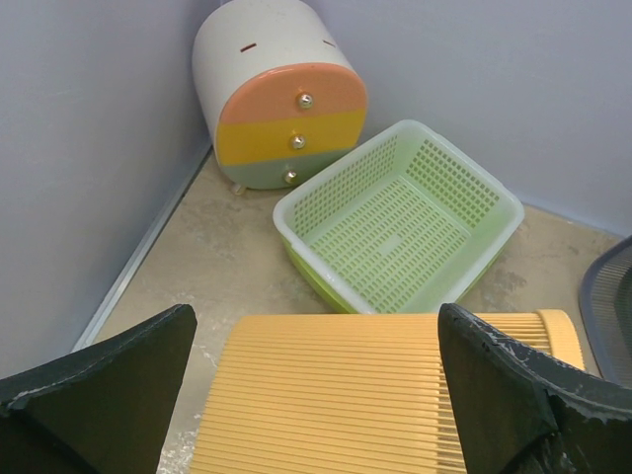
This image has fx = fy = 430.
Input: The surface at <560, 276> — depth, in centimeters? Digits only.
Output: 74.9
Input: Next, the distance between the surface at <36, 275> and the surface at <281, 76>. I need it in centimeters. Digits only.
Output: 36.3
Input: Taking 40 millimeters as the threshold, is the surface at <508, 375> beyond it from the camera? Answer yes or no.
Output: Yes.
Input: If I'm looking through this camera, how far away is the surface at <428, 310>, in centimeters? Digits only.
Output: 64.3
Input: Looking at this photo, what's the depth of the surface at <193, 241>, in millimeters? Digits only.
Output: 666
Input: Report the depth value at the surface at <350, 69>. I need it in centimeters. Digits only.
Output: 57.2
